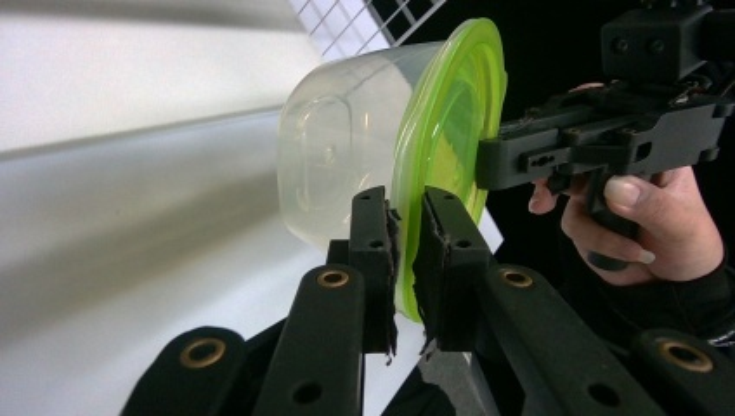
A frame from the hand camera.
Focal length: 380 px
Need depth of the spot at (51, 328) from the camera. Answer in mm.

176

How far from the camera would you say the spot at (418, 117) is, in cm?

10.3

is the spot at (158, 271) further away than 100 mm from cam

yep

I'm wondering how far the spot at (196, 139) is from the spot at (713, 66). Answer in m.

0.303

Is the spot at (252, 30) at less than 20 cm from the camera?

nope

